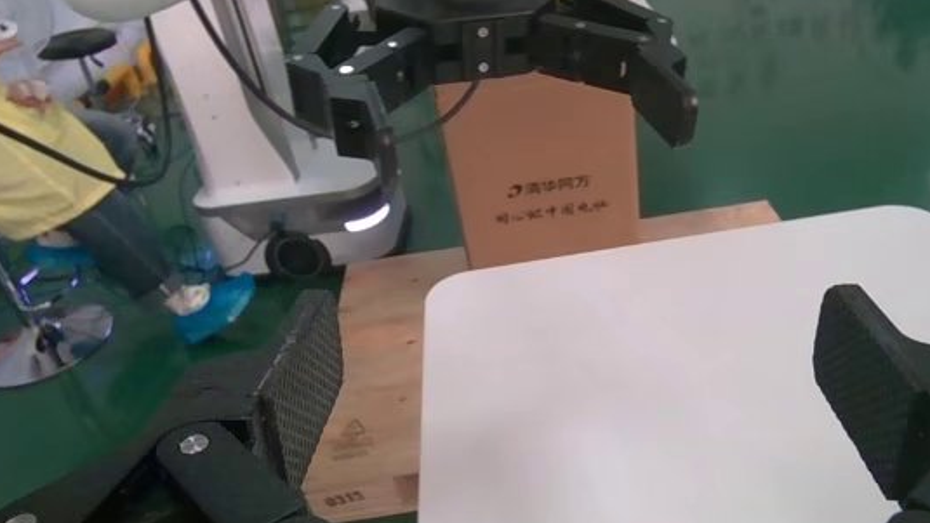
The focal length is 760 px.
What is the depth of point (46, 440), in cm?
205.6
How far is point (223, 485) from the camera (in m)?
0.090
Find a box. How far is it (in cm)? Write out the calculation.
Location: (539, 139)
Endpoints: (452, 179), (634, 150)
Span in the image = sqrt((634 - 452)^2 + (179 - 150)^2) = 184 px
Physical span: about 40.7 cm
Depth = focal length * physical span / span in the image = 760 * 40.7 / 184 = 168.1 cm
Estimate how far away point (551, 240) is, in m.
1.795
